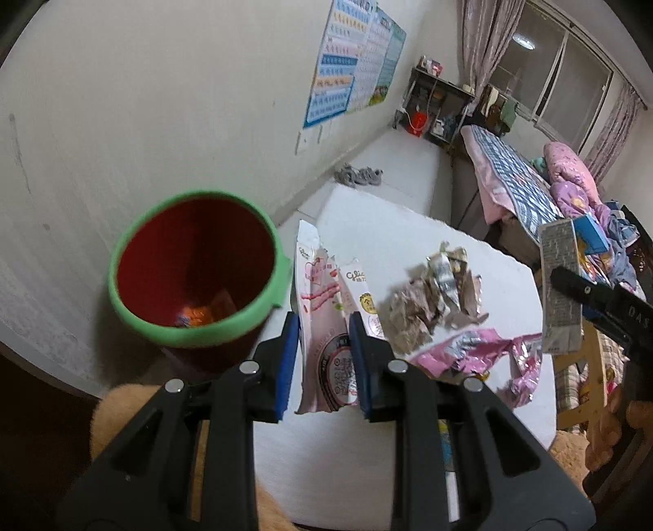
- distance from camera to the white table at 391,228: 0.434 m
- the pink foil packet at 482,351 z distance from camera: 0.261 m
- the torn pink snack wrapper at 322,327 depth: 0.118 m
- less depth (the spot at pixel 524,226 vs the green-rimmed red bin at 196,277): The green-rimmed red bin at 196,277
